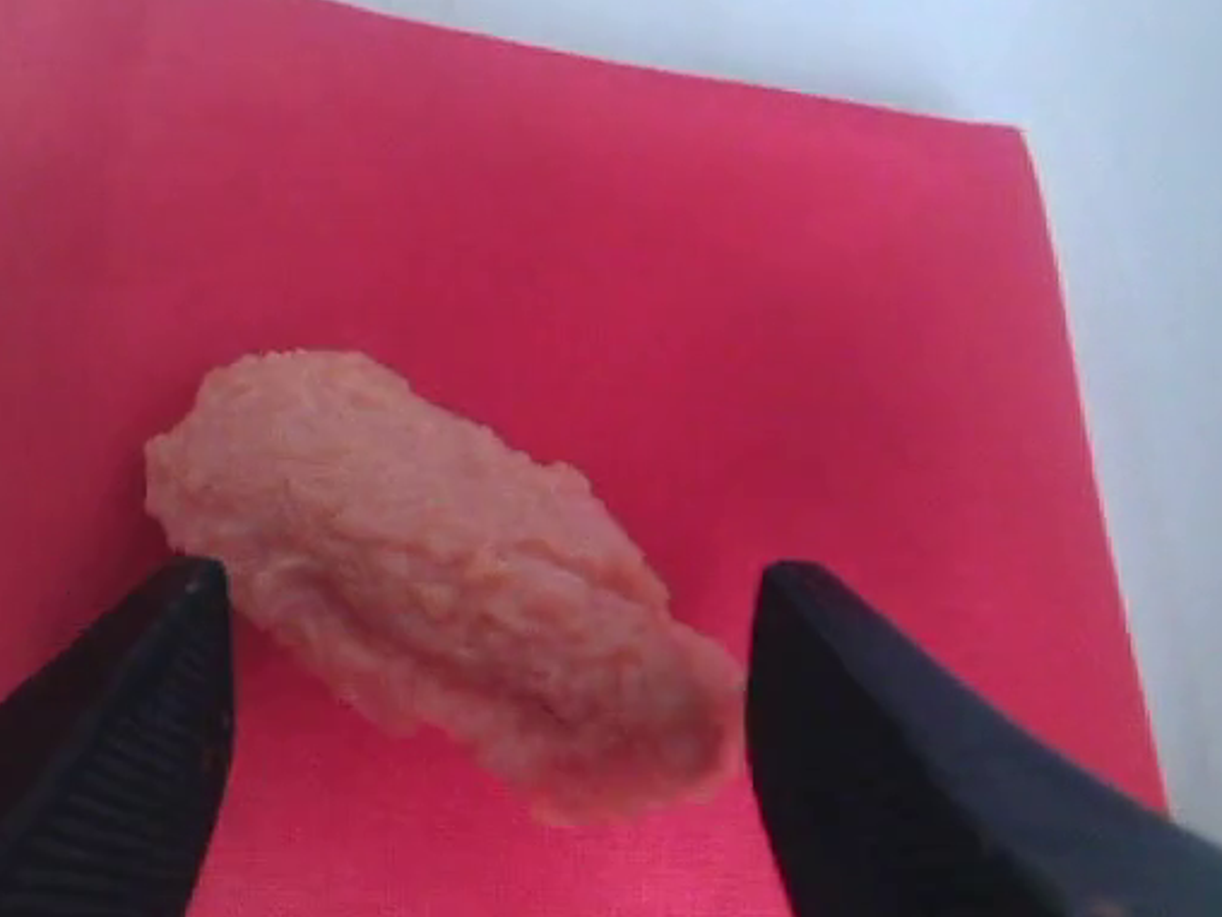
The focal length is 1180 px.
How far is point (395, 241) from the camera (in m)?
0.161
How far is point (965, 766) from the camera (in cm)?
8.0
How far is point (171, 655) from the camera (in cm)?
9.8
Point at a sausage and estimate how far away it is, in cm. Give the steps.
Position in the image: (448, 569)
Endpoints: (171, 429), (741, 740)
Apparent span = √((741 - 171)² + (740 - 429)²) = 649 px
Physical span ≈ 7.0 cm
Depth = focal length · physical span / apparent span = 1180 · 7.0 / 649 = 12.7 cm
